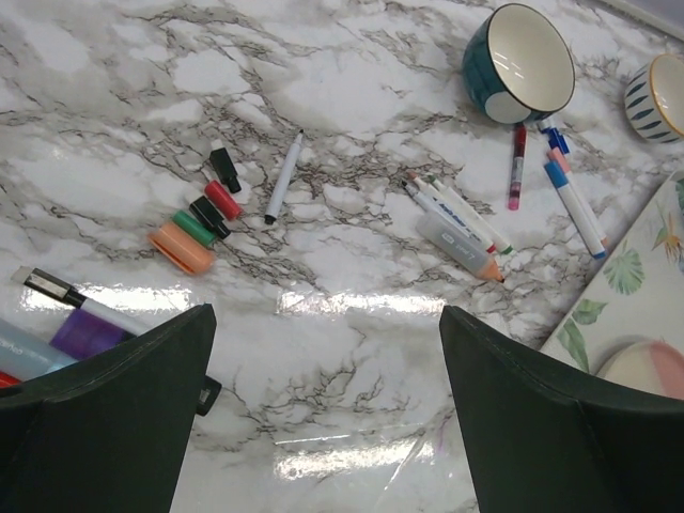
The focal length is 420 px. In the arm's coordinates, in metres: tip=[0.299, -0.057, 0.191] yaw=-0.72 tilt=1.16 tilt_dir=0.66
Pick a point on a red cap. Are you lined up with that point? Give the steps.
Red cap: at (215, 191)
Spot straight below the gripper: (241, 340)
Error right in the image: about -0.028 m
Error up in the image: about 0.106 m
Image right, in the arm's axes = (cos(yaw), sin(yaw)) = (cos(-0.72), sin(-0.72)) = (0.752, -0.659)
Image up, in the arm's axes = (-sin(yaw), cos(yaw)) = (0.659, 0.752)
Move = error right * image right + error up * image up = -0.028 * (0.752, -0.659) + 0.106 * (0.659, 0.752) = (0.049, 0.098) m
Target = tip + move = (0.299, -0.057) + (0.049, 0.098) = (0.348, 0.041) m
Distance to move = sqrt(0.049^2 + 0.098^2) = 0.110 m
Lined up (within 0.02 m)? 0.110 >= 0.02, so no
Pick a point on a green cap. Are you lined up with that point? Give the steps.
Green cap: at (182, 218)
Spot straight below the gripper: (241, 340)
Error right in the image: about -0.049 m
Error up in the image: about 0.083 m
Image right, in the arm's axes = (cos(yaw), sin(yaw)) = (cos(-0.72), sin(-0.72)) = (0.752, -0.659)
Image up, in the arm's axes = (-sin(yaw), cos(yaw)) = (0.659, 0.752)
Move = error right * image right + error up * image up = -0.049 * (0.752, -0.659) + 0.083 * (0.659, 0.752) = (0.018, 0.095) m
Target = tip + move = (0.299, -0.057) + (0.018, 0.095) = (0.317, 0.038) m
Distance to move = sqrt(0.018^2 + 0.095^2) = 0.097 m
Lined up (within 0.02 m)? 0.097 >= 0.02, so no
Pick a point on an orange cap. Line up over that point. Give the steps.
Orange cap: at (169, 239)
Spot straight below the gripper: (241, 340)
Error right in the image: about -0.056 m
Error up in the image: about 0.064 m
Image right, in the arm's axes = (cos(yaw), sin(yaw)) = (cos(-0.72), sin(-0.72)) = (0.752, -0.659)
Image up, in the arm's axes = (-sin(yaw), cos(yaw)) = (0.659, 0.752)
Move = error right * image right + error up * image up = -0.056 * (0.752, -0.659) + 0.064 * (0.659, 0.752) = (0.000, 0.085) m
Target = tip + move = (0.299, -0.057) + (0.000, 0.085) = (0.299, 0.028) m
Distance to move = sqrt(0.000^2 + 0.085^2) = 0.085 m
Lined up before moving (within 0.02 m)? 0.085 >= 0.02, so no
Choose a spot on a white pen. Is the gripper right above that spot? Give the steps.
White pen: at (293, 154)
Spot straight below the gripper: (241, 340)
Error right in the image: about 0.031 m
Error up in the image: about 0.151 m
Image right, in the arm's axes = (cos(yaw), sin(yaw)) = (cos(-0.72), sin(-0.72)) = (0.752, -0.659)
Image up, in the arm's axes = (-sin(yaw), cos(yaw)) = (0.659, 0.752)
Move = error right * image right + error up * image up = 0.031 * (0.752, -0.659) + 0.151 * (0.659, 0.752) = (0.123, 0.093) m
Target = tip + move = (0.299, -0.057) + (0.123, 0.093) = (0.422, 0.036) m
Distance to move = sqrt(0.123^2 + 0.093^2) = 0.154 m
Lined up (within 0.02 m)? 0.154 >= 0.02, so no
